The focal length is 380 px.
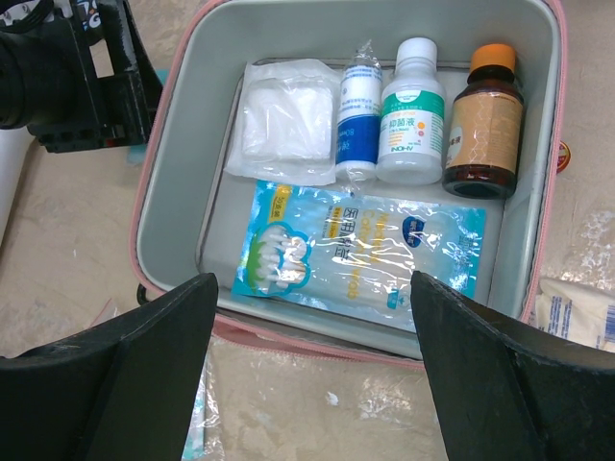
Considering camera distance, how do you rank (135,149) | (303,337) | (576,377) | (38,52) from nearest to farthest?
(576,377), (303,337), (38,52), (135,149)

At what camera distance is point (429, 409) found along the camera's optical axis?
0.26 m

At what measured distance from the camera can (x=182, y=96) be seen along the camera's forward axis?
279mm

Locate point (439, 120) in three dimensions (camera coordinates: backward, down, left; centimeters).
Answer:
(-25.3, -7.8, -8.4)

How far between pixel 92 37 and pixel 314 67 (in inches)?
6.51

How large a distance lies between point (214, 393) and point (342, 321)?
132mm

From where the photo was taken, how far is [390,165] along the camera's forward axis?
25.2 cm

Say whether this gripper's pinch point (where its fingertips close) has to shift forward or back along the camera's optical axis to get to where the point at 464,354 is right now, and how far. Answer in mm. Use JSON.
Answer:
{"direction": "back", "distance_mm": 55}

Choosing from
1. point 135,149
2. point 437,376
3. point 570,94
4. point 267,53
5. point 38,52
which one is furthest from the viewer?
point 135,149

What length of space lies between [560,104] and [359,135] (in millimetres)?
123

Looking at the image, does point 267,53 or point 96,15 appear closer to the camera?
point 96,15

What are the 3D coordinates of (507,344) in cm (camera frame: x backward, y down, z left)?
(-7.7, 2.2, -4.0)

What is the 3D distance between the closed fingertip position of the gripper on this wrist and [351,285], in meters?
0.13

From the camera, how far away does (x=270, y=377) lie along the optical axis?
300 millimetres

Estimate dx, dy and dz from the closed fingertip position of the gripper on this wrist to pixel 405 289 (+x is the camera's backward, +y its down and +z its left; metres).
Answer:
(-0.115, 0.019, -0.064)

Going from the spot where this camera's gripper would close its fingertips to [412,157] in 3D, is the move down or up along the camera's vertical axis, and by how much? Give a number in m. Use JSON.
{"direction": "up", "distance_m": 0.069}

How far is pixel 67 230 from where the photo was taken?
387mm

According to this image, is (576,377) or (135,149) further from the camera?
(135,149)

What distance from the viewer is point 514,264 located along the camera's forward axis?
20.3 centimetres

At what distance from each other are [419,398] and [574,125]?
22.4 cm

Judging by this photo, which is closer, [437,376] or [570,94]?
[437,376]

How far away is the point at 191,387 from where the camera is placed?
0.12m

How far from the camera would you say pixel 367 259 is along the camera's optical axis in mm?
273

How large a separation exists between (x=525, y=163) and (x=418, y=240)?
0.08 meters

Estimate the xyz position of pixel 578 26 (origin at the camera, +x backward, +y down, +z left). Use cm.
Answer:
(-27.7, -15.6, -19.6)

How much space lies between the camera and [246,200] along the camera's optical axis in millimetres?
324

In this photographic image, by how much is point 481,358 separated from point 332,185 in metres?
0.23
